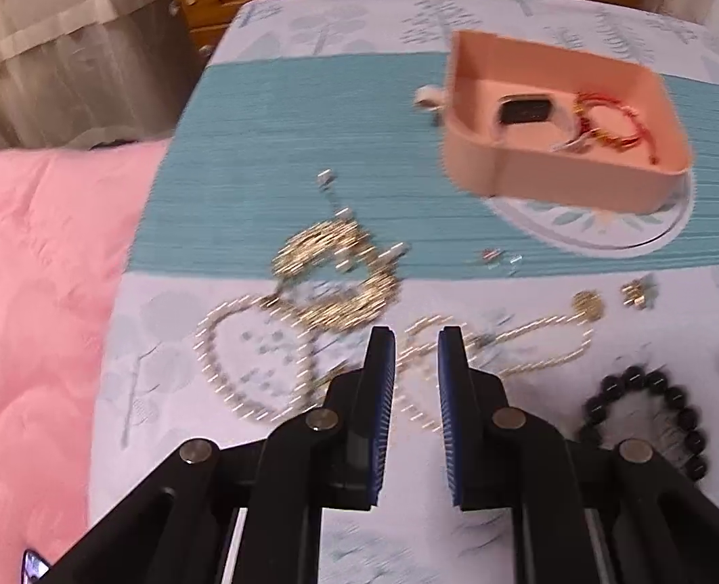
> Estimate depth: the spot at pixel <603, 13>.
Close to 359 mm.
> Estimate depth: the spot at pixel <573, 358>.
Close to 207 mm.
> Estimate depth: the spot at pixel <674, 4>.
Close to 535 mm.
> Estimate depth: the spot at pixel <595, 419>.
Close to 184 mm.
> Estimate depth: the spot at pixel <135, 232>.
Close to 277 mm.
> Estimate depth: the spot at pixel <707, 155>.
Close to 254 mm.
